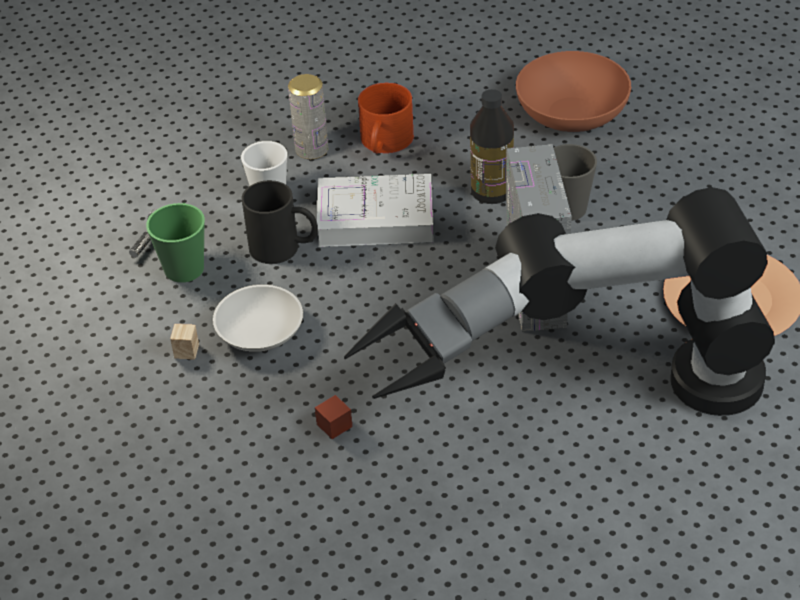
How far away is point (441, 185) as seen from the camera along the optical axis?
251.1cm

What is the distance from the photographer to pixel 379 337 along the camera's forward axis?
2038mm

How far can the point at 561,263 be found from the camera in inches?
80.26

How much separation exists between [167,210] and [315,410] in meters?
0.421

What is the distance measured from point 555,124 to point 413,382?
0.688 meters

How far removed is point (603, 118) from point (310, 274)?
1.758ft

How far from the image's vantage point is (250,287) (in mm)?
2320

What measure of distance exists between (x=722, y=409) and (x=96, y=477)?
828 millimetres

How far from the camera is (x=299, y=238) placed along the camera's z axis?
2395mm

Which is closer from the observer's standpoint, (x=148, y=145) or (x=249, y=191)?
(x=249, y=191)

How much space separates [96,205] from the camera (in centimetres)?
251.2

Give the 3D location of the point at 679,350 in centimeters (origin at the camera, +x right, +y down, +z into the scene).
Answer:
(37.8, 6.8, 218.9)

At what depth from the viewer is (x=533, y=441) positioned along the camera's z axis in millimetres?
2130

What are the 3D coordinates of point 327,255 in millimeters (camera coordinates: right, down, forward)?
(-108, -66, 2407)

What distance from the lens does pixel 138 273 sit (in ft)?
7.864

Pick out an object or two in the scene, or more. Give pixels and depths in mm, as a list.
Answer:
- cube [333,417]: 2129 mm
- bowl [258,317]: 2314 mm

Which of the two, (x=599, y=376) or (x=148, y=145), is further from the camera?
(x=148, y=145)
